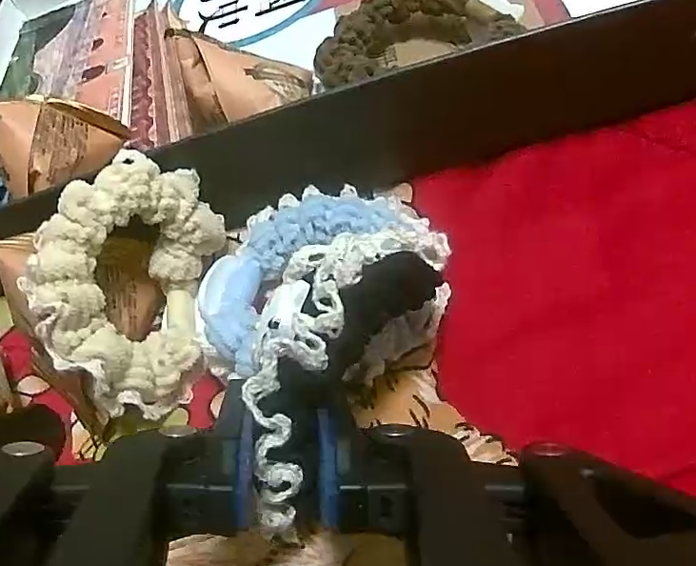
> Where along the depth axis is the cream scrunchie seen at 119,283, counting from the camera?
203 mm
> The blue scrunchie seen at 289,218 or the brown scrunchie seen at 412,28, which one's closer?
the blue scrunchie
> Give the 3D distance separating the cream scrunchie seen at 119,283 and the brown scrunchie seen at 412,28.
135 mm
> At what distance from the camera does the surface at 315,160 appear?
208 mm
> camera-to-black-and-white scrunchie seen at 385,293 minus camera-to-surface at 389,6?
-104 mm
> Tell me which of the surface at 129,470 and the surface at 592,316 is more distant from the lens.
the surface at 592,316
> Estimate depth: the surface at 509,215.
199 mm
